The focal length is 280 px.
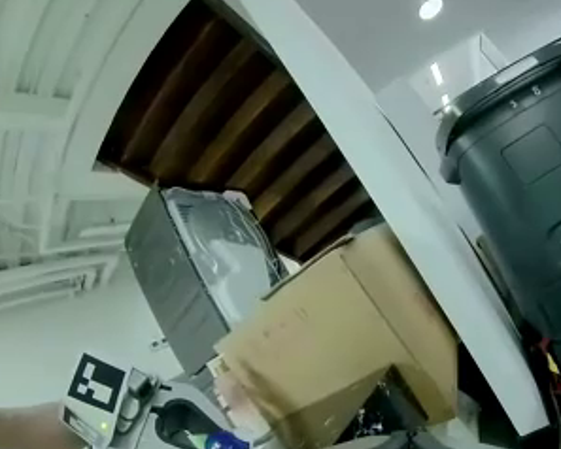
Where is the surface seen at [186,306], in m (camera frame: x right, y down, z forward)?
(-0.446, 0.353, 1.359)

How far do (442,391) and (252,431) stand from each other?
0.49 m

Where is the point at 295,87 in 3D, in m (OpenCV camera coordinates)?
(0.051, -0.885, 1.912)

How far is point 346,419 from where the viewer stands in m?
0.36

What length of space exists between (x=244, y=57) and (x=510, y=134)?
1.61 meters

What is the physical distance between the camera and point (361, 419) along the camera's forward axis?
14.10 inches

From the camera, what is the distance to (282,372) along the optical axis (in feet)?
2.20

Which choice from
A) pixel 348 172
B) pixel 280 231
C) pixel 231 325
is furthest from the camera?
pixel 280 231

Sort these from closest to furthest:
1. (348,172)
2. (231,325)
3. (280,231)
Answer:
(231,325)
(348,172)
(280,231)

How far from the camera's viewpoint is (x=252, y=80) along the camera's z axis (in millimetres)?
1925

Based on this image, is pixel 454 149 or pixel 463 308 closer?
pixel 463 308

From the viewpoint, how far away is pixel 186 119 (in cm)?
206.9

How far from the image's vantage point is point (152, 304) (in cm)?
155.7

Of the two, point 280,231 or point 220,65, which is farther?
point 280,231

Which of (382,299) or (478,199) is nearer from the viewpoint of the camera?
(382,299)

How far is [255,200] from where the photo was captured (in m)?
2.57

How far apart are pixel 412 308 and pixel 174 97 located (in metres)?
1.98

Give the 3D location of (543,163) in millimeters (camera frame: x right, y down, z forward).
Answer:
(644, -209, 539)

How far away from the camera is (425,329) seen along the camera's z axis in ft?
1.87

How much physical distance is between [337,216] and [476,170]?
1961 millimetres

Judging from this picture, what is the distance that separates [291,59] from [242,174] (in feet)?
4.73

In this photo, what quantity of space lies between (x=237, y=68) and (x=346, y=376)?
5.966ft

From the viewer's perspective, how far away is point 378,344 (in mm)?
525
